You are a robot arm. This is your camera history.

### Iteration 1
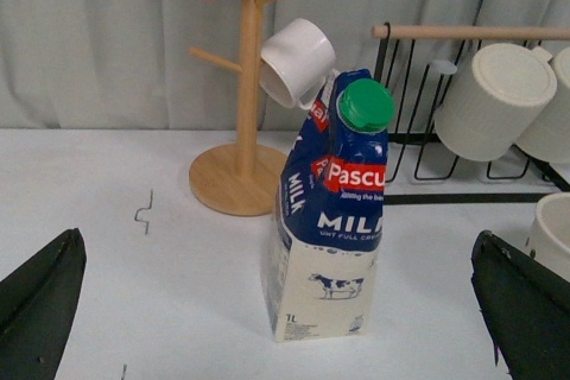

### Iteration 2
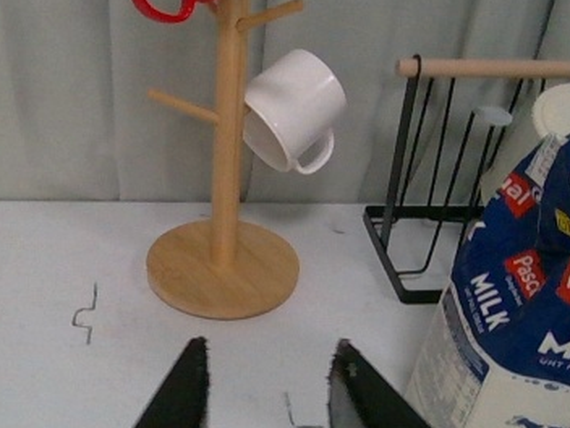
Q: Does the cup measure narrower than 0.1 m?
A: Yes.
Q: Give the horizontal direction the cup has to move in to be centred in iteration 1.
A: Left.
